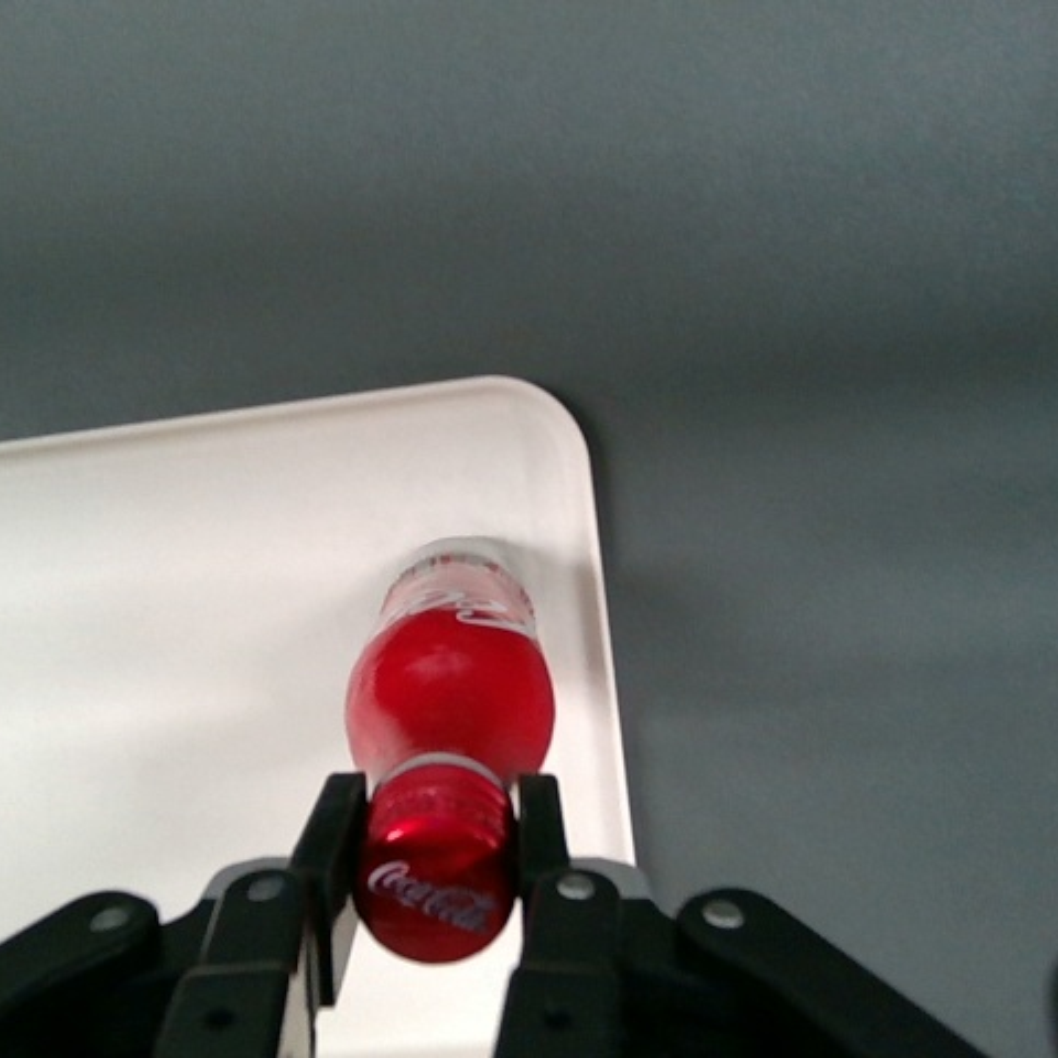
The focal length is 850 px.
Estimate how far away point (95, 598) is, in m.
0.324
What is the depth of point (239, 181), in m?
0.311
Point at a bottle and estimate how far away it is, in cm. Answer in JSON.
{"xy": [452, 684], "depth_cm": 17.2}
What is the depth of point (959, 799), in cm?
32.0
